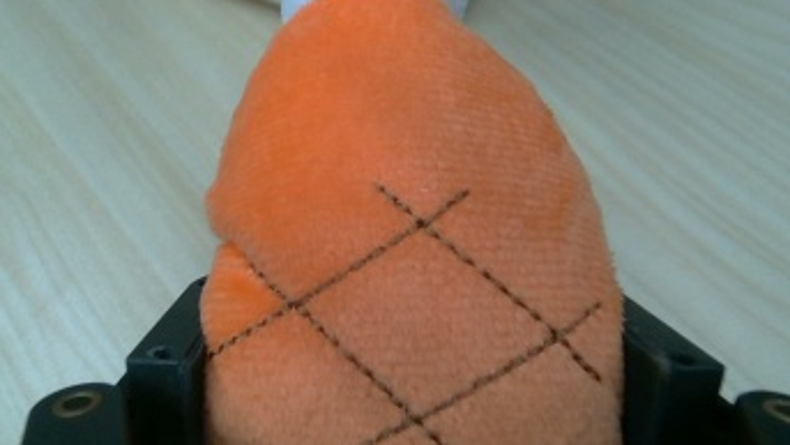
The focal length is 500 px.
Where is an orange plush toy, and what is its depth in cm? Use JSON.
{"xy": [413, 310], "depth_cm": 6.7}
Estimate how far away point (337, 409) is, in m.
0.066
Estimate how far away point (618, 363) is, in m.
0.072
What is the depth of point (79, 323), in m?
0.169
